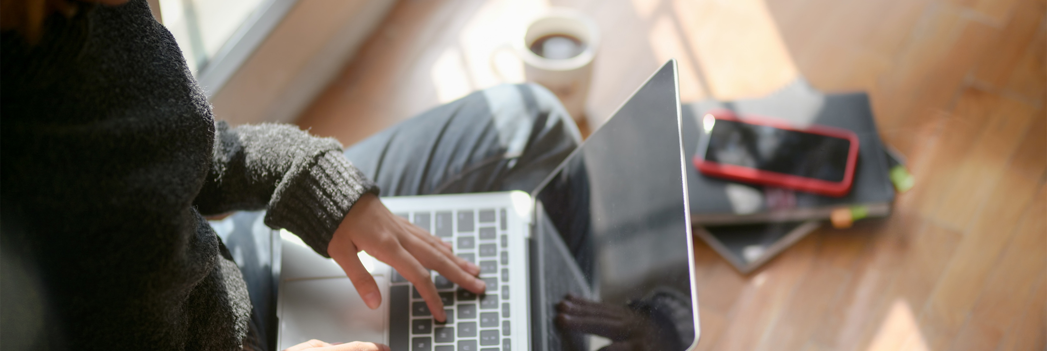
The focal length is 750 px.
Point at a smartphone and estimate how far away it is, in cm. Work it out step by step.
Position in the image: (777, 152)
Endpoints: (699, 142), (854, 165)
Apparent span = √((854 - 699)² + (165 - 142)²) = 157 px
Actual span ≈ 14.8 cm
Distance = focal length × actual span / apparent span = 750 × 14.8 / 157 = 70.7 cm
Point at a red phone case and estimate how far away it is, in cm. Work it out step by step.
Position in the image: (783, 177)
Endpoints: (695, 156), (854, 165)
Apparent span = √((854 - 695)² + (165 - 156)²) = 159 px
Actual span ≈ 14.7 cm
Distance = focal length × actual span / apparent span = 750 × 14.7 / 159 = 69.3 cm
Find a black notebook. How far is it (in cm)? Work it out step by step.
Position in the image: (777, 207)
Endpoints: (695, 226), (875, 126)
Apparent span = √((875 - 695)² + (226 - 126)²) = 206 px
Actual span ≈ 19.2 cm
Distance = focal length × actual span / apparent span = 750 × 19.2 / 206 = 69.9 cm
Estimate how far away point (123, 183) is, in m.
0.36
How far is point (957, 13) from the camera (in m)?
0.83
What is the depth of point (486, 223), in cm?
53.2
